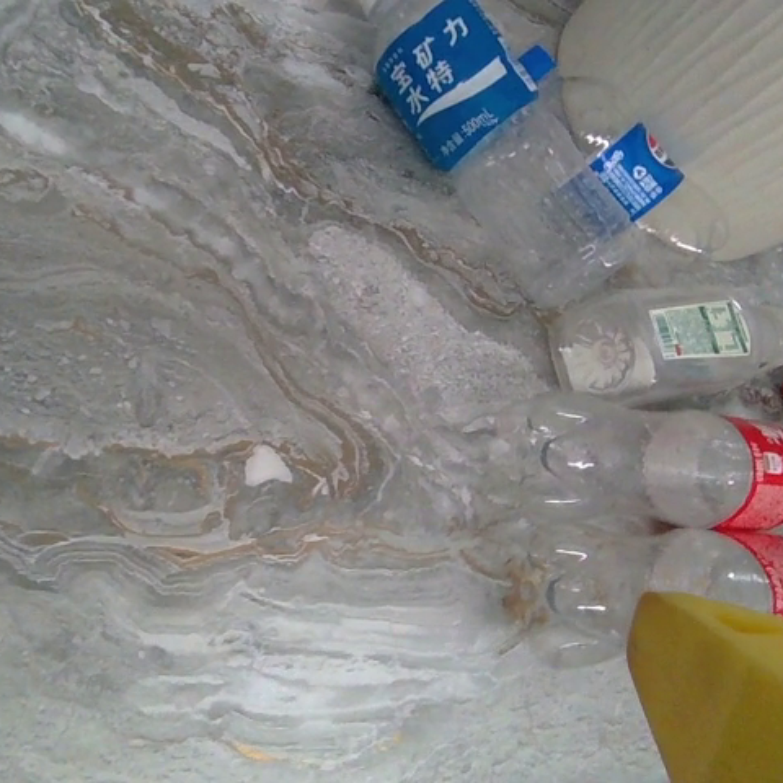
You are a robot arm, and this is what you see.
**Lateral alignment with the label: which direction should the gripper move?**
right

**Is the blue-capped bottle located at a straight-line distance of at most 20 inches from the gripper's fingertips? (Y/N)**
Y

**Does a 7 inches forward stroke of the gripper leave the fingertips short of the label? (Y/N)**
Y

